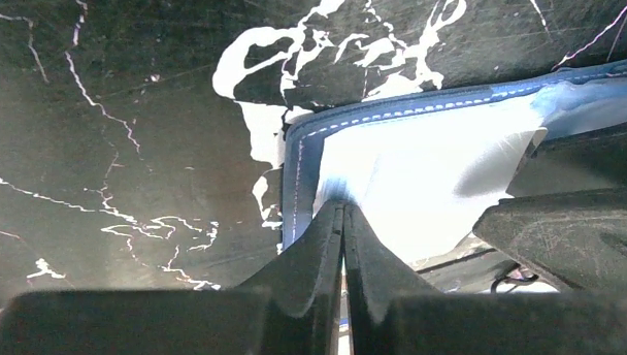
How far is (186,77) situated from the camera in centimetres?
8.9

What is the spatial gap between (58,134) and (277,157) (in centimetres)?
5.2

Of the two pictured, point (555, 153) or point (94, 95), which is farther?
point (555, 153)

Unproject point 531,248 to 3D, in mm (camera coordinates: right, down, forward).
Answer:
(68, 22, 134)

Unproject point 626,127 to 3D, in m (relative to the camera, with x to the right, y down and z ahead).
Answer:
(0.100, -0.016, 0.134)

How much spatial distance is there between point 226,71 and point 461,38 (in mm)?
55

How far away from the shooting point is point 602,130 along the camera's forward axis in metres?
0.138

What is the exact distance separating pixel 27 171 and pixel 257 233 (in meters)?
0.079

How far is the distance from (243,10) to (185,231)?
8.6cm

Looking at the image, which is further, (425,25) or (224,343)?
(425,25)

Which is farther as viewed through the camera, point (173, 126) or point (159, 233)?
point (159, 233)

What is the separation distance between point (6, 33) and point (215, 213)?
0.259ft

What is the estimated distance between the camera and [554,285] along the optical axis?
0.138m

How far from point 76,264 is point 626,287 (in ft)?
0.547

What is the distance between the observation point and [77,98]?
0.282ft

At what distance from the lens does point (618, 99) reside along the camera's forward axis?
13.6 centimetres

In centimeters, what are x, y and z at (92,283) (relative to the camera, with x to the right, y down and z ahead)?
(-7.4, 3.6, 15.8)

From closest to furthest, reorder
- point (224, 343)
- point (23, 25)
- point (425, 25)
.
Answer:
point (224, 343), point (23, 25), point (425, 25)

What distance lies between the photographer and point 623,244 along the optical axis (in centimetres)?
11.7

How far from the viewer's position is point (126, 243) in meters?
0.141

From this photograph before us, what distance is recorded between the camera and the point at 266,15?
81mm

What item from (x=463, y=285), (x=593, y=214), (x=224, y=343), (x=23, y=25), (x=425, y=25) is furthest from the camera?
(x=463, y=285)

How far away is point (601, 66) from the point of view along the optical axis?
129mm
